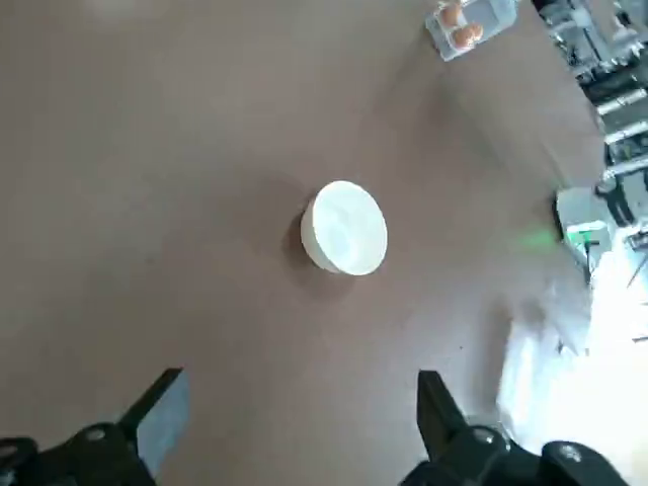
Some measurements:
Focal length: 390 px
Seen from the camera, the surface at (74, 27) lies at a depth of 38.6 centimeters.
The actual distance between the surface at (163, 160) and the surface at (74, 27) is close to 15.1 centimeters.
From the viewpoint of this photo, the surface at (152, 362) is 35.9 centimeters away.
